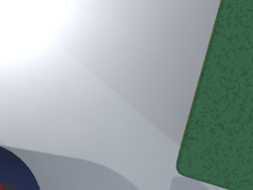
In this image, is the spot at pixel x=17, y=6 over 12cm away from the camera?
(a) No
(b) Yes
(b)
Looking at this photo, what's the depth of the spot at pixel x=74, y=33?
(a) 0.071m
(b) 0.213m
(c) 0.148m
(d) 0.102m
(b)
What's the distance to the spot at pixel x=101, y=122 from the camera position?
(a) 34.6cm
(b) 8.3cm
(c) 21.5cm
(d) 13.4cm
(c)
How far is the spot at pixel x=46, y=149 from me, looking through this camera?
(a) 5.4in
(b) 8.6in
(b)
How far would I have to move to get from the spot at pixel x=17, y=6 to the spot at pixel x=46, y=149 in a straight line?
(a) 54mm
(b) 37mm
(a)
